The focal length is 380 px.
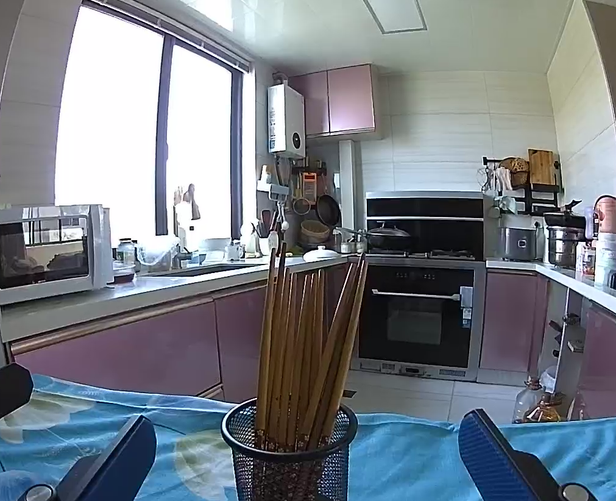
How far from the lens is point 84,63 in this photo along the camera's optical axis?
1364 mm

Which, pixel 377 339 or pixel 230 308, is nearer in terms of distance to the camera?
pixel 230 308

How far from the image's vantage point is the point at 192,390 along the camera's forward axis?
1.10 metres

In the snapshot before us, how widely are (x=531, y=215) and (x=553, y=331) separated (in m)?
1.13

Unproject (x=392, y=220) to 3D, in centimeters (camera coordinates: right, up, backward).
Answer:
(63.1, 23.7, -278.4)

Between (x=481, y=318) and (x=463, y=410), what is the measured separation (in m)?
0.61

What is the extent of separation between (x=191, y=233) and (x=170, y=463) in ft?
5.43

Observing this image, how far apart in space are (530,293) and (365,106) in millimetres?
1771

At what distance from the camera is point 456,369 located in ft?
7.28

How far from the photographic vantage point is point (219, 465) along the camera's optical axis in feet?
1.02

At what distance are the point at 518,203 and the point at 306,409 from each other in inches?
108.48

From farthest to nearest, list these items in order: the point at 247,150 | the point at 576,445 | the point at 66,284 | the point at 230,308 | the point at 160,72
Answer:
the point at 247,150 > the point at 160,72 > the point at 230,308 > the point at 66,284 > the point at 576,445

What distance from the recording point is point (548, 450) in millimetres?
288

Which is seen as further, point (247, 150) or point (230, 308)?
point (247, 150)

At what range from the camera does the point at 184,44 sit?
78.44 inches

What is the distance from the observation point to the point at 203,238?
1983mm

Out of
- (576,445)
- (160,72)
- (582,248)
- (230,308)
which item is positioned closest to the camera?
(576,445)

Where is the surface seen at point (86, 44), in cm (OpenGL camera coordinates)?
(-102.2, 103.3, -135.9)

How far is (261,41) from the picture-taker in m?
2.33

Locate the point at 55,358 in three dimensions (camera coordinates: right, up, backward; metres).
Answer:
(-0.565, -0.216, -0.672)

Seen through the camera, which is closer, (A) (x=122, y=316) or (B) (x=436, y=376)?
(A) (x=122, y=316)

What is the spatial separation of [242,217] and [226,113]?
0.77m

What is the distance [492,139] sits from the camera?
8.450 ft
